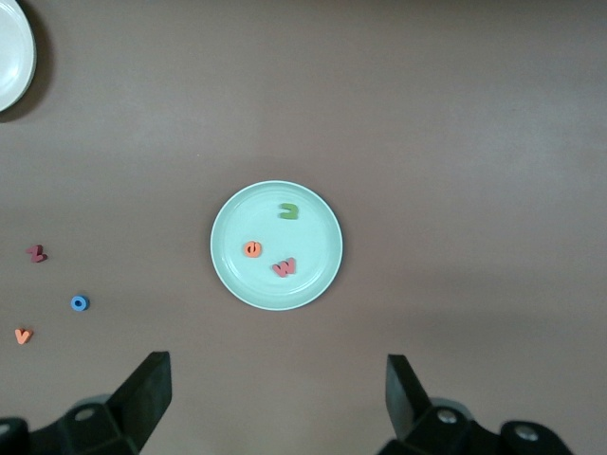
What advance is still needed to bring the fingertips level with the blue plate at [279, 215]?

40.8 centimeters

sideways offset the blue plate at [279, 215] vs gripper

left: 2.6 centimeters

